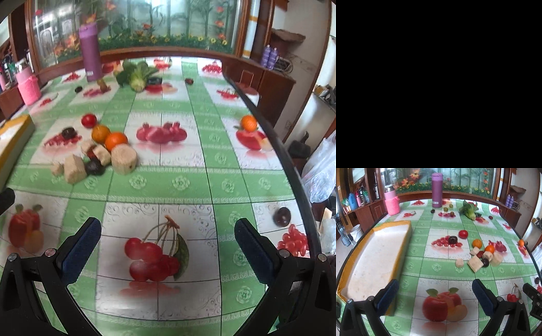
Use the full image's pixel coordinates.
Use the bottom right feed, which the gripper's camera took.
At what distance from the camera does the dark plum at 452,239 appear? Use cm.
26.2 cm.
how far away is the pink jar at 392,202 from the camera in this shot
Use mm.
373 mm.
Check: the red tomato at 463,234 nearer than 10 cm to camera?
No.
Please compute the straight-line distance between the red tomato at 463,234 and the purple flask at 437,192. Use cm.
32.4 cm.
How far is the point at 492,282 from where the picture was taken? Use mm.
187 mm.
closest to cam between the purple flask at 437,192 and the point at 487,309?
The point at 487,309.
